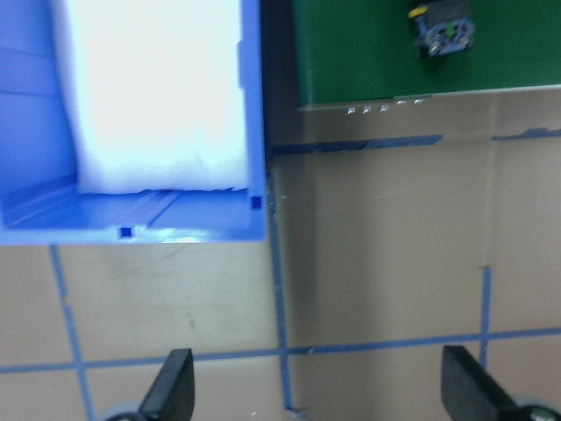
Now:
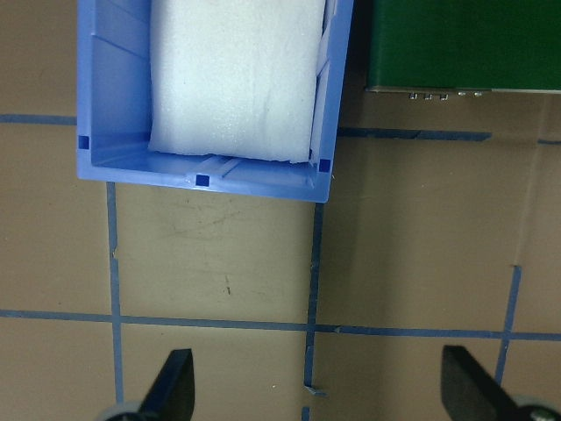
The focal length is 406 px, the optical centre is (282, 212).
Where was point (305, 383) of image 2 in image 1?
[286, 407]
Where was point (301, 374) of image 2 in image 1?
[280, 398]
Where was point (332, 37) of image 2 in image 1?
[243, 65]
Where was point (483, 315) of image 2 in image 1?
[457, 319]
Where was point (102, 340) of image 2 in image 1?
[68, 389]
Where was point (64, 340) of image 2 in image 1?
[28, 393]
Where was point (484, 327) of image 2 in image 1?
[459, 331]
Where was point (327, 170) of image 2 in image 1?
[259, 208]
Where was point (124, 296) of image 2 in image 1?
[83, 342]
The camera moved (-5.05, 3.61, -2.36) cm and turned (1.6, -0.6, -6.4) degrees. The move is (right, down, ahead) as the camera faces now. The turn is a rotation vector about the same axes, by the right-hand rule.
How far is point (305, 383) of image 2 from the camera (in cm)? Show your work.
In image 1: (286, 407)
Lens distortion: small
Corrected for the turn = (286, 407) rotated by (-1.6, 0.6, 6.4) degrees = (268, 421)
Parallax in y = 421 - 383 = 38 px
Pixels from centre = 421 - 212 = 209 px
Depth = (focal length × move down - pixels from centre × move ahead) / parallax = (406 × 3.61 - 209 × (-2.36)) / 38 = (1465.66 - (-493.24)) / 38 = 1958.9 / 38 = 51.6 cm
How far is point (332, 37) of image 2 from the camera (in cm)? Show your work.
In image 1: (243, 65)
Lens distortion: small
Corrected for the turn = (243, 65) rotated by (-1.6, 0.6, 6.4) degrees = (263, 75)
Parallax in x = 263 - 332 = -69 px
Pixels from centre = 263 - 282 = -19 px
Depth = (focal length × move right - pixels from centre × move ahead) / parallax = (406 × (-5.05) - (-19) × (-2.36)) / (-69) = (-2050.3 - 44.84) / (-69) = -2095.14 / (-69) = 30.4 cm
